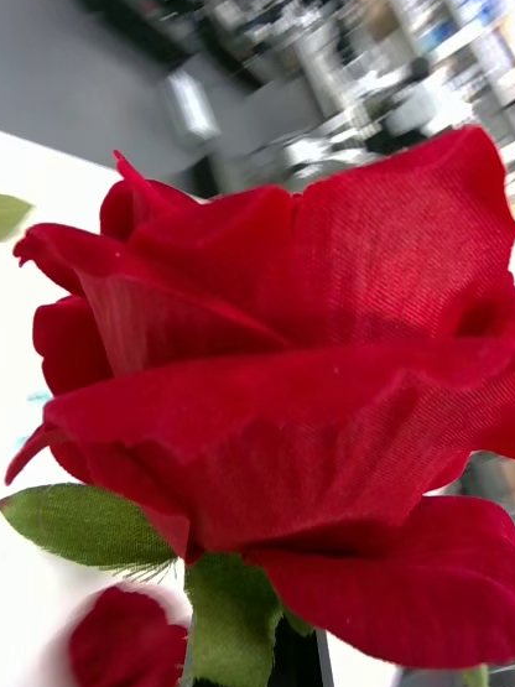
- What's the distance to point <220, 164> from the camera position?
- 240.2 cm
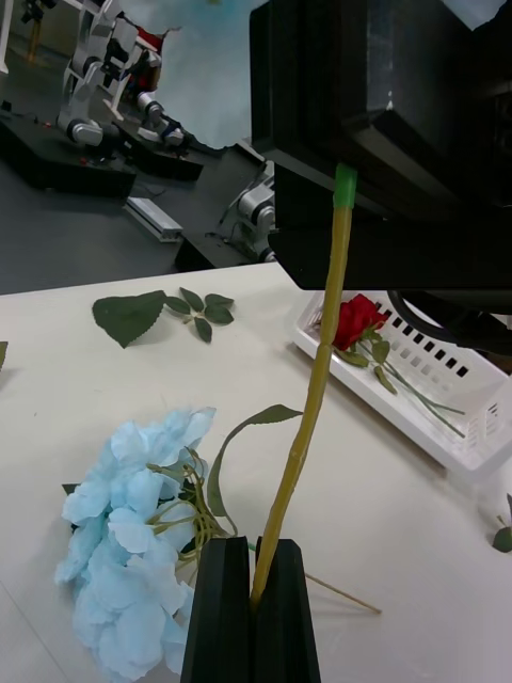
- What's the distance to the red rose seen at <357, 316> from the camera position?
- 71.2 cm
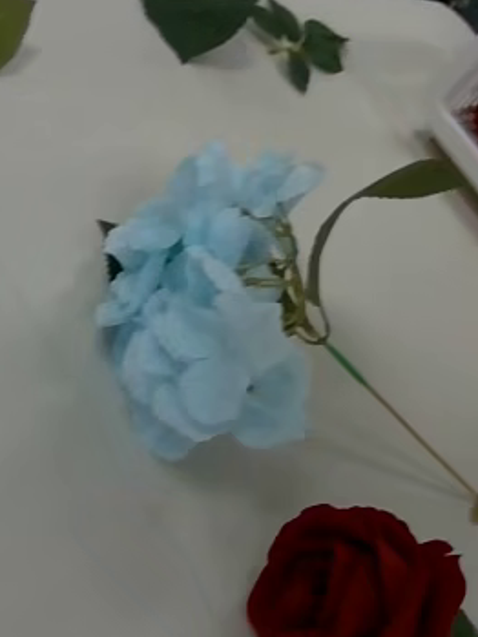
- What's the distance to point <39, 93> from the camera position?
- 41.3 cm
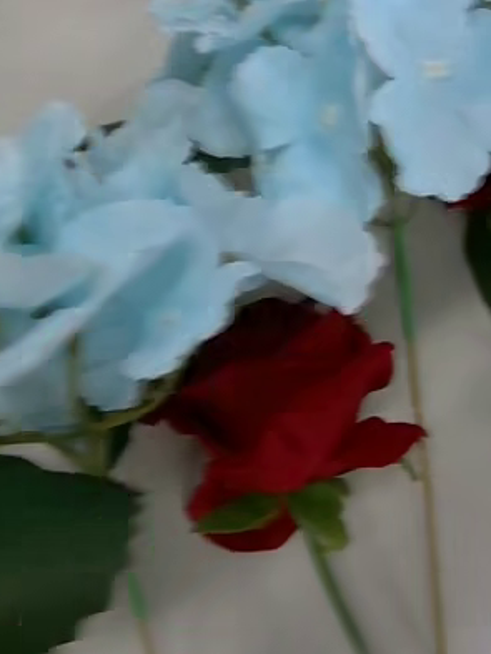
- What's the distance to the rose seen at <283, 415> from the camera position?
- 20.1 cm
